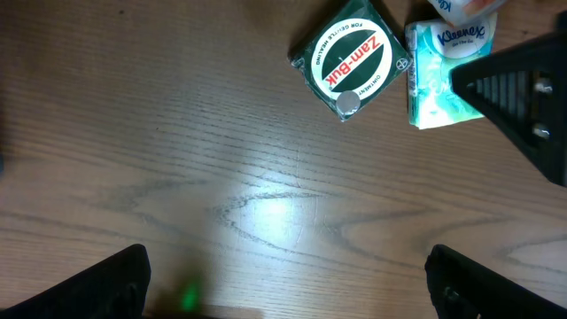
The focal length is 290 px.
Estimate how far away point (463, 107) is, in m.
0.206
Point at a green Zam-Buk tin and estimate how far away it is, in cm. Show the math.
Pixel: (351, 61)
Edge pixels: (314, 91), (387, 27)
Apparent size = sqrt((387 - 314)^2 + (91 - 27)^2) = 97 px
Actual size ≈ 6.3 cm
Depth = focal length * actual size / apparent size = 290 * 6.3 / 97 = 18.8 cm
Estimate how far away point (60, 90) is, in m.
0.223
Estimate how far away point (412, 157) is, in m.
0.257
